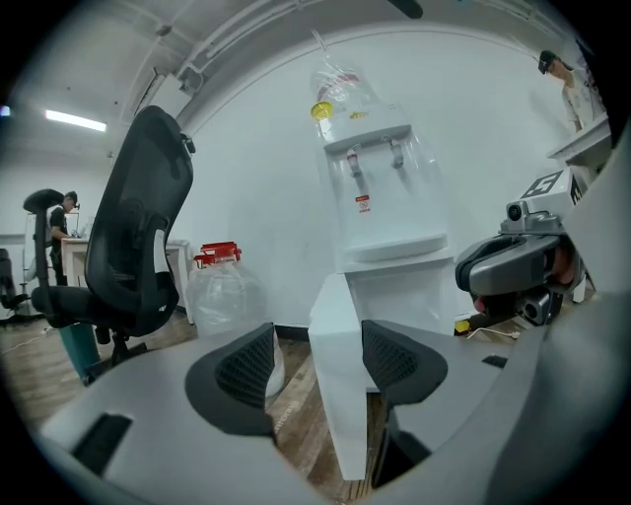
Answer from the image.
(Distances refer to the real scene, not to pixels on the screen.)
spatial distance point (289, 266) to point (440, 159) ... 73.7 cm.
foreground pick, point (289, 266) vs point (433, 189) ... Point (433, 189).
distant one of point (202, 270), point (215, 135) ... Point (215, 135).
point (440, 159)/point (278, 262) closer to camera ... Point (440, 159).
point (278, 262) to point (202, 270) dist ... 42.0 cm.
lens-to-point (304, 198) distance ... 71.9 cm.
